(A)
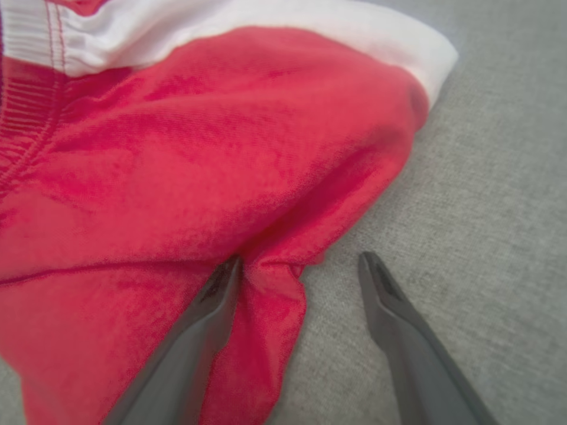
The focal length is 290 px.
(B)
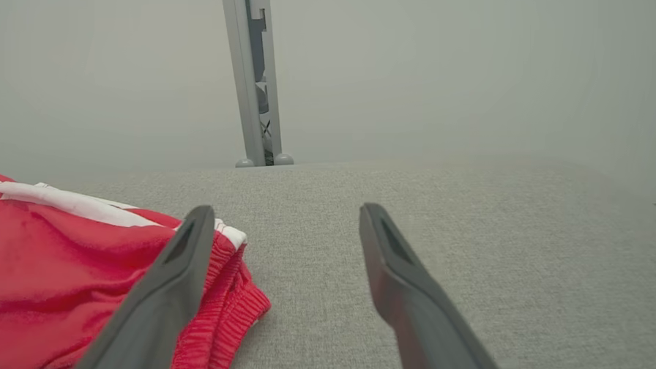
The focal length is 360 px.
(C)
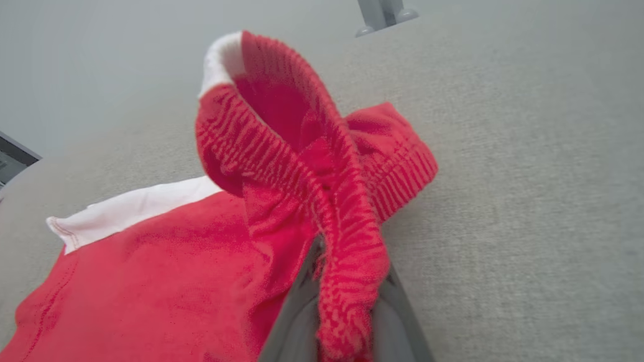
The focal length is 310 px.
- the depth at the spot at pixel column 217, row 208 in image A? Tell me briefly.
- 3.1 inches.
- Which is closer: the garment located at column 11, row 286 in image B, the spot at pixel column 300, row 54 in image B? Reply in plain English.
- Going with the garment located at column 11, row 286 in image B.
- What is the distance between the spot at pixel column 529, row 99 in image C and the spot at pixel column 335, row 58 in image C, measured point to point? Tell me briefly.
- 6.9 inches
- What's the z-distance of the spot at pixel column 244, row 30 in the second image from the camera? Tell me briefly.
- Its depth is about 23.6 inches.
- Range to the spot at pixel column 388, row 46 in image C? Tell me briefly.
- I'd estimate 10.5 inches.
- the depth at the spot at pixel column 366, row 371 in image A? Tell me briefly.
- Its depth is about 2.9 inches.
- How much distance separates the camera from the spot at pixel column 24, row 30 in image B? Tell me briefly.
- Roughly 21.1 inches from the viewpoint.
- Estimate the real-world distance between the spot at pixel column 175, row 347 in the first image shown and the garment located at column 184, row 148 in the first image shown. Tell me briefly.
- Close to 2.2 inches.
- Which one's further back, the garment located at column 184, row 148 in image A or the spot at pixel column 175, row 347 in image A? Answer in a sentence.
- The garment located at column 184, row 148 in image A is the farther one.
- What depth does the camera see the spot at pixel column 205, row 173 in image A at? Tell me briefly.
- It's about 3.3 inches away.
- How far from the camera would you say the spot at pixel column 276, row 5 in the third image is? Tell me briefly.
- It's roughly 22.4 inches from the lens.
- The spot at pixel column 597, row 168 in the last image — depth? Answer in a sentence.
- The camera is 4.9 inches from the spot at pixel column 597, row 168 in the last image.
